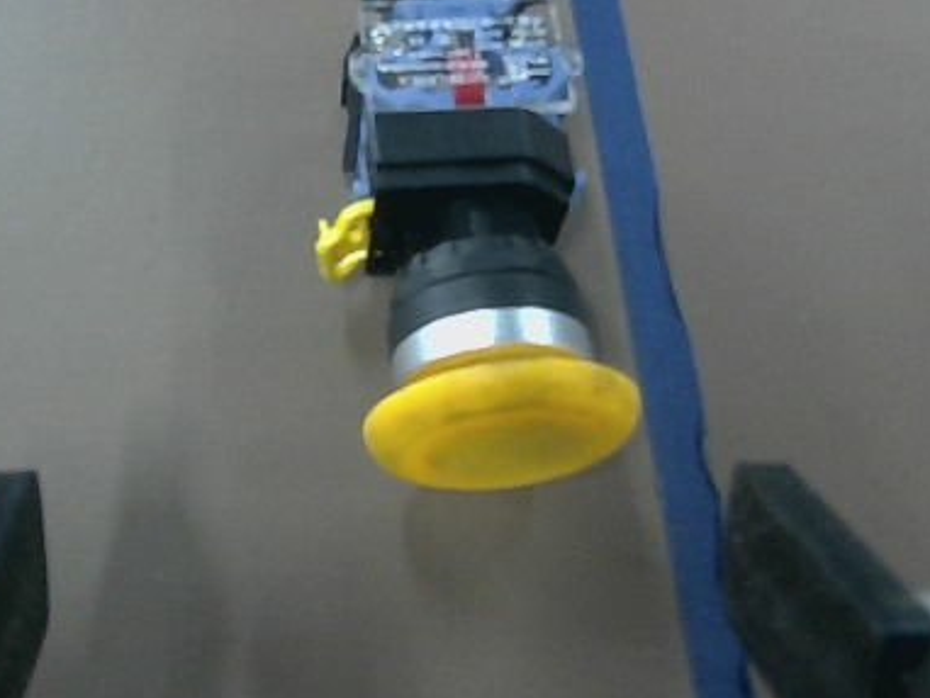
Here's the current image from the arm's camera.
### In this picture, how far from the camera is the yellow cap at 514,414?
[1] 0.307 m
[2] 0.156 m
2

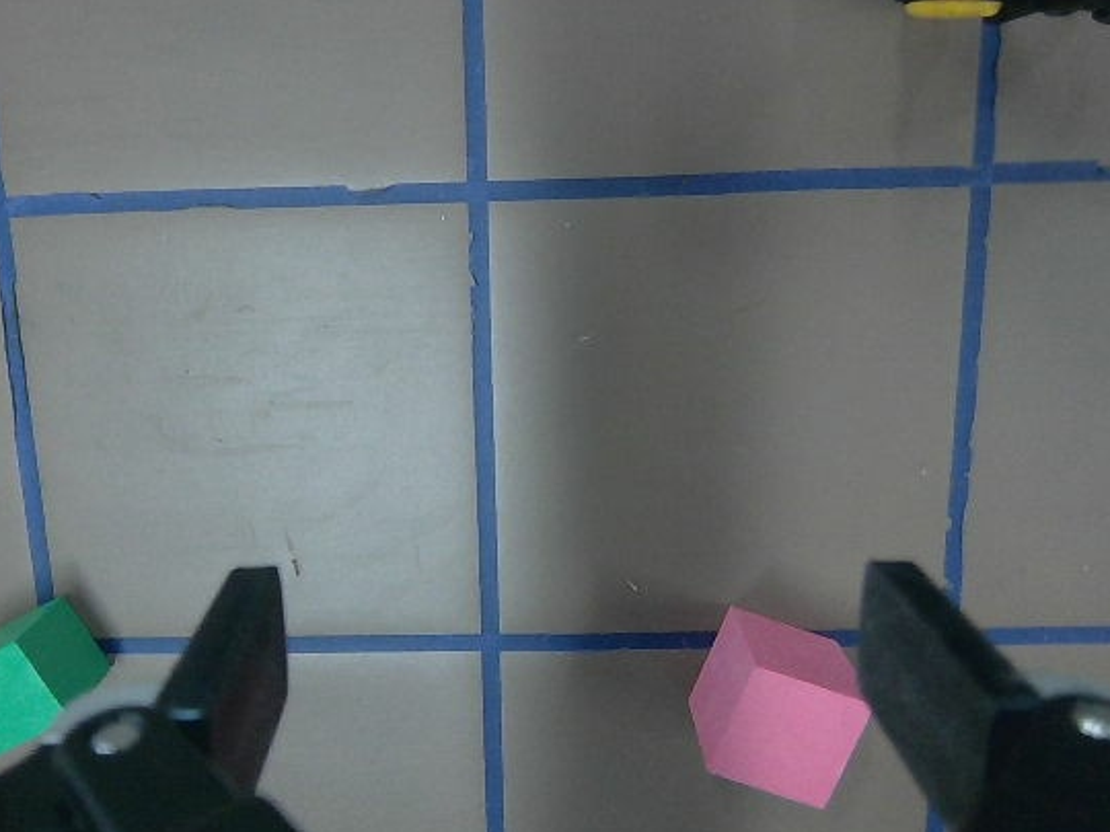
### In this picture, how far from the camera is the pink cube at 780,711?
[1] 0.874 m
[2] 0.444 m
2

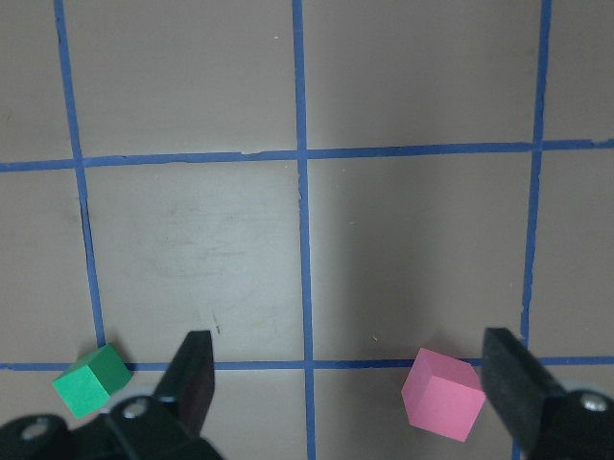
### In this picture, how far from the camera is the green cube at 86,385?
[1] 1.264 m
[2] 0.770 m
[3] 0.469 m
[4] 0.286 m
3

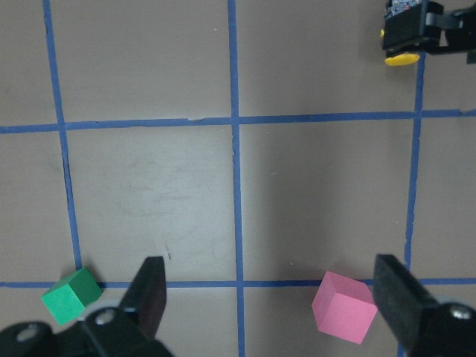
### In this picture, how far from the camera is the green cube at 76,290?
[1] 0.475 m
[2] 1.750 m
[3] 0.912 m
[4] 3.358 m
1

